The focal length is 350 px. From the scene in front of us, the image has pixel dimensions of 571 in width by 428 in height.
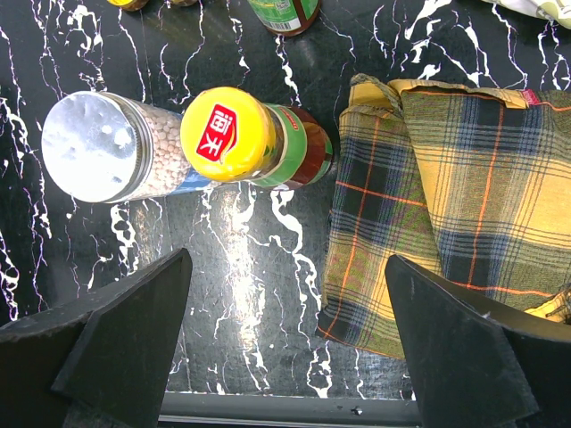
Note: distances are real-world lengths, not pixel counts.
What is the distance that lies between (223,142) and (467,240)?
0.646 ft

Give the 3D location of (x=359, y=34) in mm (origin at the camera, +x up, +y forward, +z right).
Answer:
(149, 282, 58)

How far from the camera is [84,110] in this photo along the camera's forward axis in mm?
174

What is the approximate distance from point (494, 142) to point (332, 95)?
0.424ft

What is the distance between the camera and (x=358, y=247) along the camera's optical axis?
0.287 m

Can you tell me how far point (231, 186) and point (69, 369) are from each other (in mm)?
260

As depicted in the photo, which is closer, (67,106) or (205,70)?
(67,106)

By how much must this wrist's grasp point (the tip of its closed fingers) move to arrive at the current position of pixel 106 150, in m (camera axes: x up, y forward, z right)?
(0.053, 0.025, -0.090)

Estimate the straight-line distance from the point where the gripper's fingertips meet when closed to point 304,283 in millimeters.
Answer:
178

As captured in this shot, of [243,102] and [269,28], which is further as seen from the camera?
[269,28]

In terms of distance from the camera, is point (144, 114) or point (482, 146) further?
point (482, 146)

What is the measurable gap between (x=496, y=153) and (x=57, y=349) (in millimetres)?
256

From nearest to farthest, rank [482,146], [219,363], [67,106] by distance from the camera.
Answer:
[67,106], [482,146], [219,363]

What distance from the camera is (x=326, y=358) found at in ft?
1.075

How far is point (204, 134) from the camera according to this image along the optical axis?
0.398ft

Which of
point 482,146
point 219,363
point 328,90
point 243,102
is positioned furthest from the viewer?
point 219,363

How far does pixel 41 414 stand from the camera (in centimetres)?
6.5

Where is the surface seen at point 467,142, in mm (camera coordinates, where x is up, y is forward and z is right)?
(51, 234, 120)

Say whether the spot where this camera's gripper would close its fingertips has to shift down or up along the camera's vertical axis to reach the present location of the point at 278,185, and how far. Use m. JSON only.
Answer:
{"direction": "up", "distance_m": 0.037}

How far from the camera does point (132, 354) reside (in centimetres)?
9.6

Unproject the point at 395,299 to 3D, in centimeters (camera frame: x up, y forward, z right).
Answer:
(-3.2, 13.7, 4.2)

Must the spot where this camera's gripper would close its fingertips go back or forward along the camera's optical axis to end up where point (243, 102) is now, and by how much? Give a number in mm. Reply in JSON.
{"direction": "back", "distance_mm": 31}

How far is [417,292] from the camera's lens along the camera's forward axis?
11.4cm

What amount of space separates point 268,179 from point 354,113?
14.7 cm

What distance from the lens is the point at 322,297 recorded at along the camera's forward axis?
0.985 ft

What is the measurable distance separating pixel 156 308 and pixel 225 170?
5.1 centimetres

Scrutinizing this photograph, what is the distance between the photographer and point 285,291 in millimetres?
326
